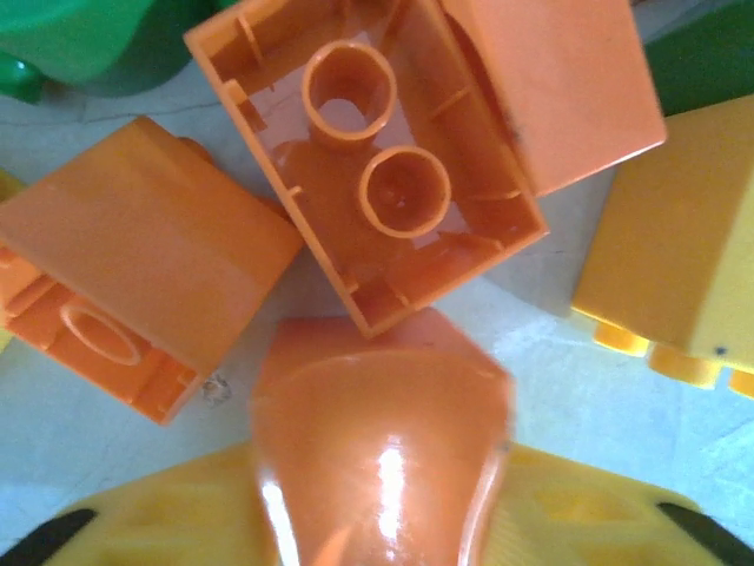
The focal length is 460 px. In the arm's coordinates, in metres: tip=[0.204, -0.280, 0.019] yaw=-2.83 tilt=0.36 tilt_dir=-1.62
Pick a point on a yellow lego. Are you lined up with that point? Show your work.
Yellow lego: at (683, 271)
Going straight down, the gripper lands at: (374, 459)
Error right in the picture ≈ 0.044 m
Error up in the picture ≈ 0.039 m
Picture right, in the arm's axes = (cos(yaw), sin(yaw)) = (cos(-2.83), sin(-2.83)) = (-0.952, -0.307)
Picture up, in the arm's axes = (-sin(yaw), cos(yaw)) = (0.307, -0.952)
Move = error right × picture right + error up × picture up = 0.044 × (-0.952, -0.307) + 0.039 × (0.307, -0.952) = (-0.030, -0.051) m
New position = tip + move = (0.204, -0.280) + (-0.030, -0.051) = (0.174, -0.331) m
Length of the move = √((-0.030)² + (-0.051)²) = 0.059 m
Lined up (within 0.02 m)? 0.059 ≥ 0.02, so no
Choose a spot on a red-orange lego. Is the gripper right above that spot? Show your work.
Red-orange lego: at (383, 448)
Going straight down, the gripper lands at: (374, 459)
Error right in the picture ≈ -0.004 m
Error up in the picture ≈ 0.018 m
Picture right, in the arm's axes = (cos(yaw), sin(yaw)) = (cos(-2.83), sin(-2.83)) = (-0.952, -0.307)
Picture up, in the arm's axes = (-sin(yaw), cos(yaw)) = (0.307, -0.952)
Move = error right × picture right + error up × picture up = -0.004 × (-0.952, -0.307) + 0.018 × (0.307, -0.952) = (0.009, -0.016) m
New position = tip + move = (0.204, -0.280) + (0.009, -0.016) = (0.213, -0.296) m
Length of the move = √(0.009² + (-0.016)²) = 0.018 m
Lined up (within 0.02 m)? 0.018 < 0.02, so yes
